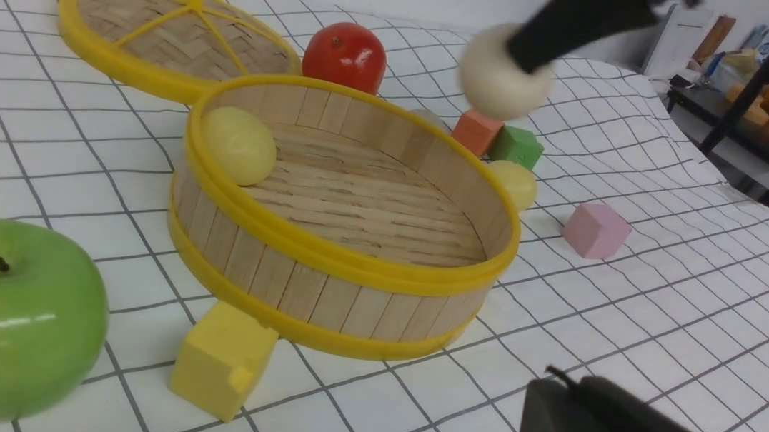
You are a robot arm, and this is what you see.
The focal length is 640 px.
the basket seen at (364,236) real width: 18 cm
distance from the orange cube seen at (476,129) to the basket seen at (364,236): 27 cm
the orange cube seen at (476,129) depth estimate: 62 cm
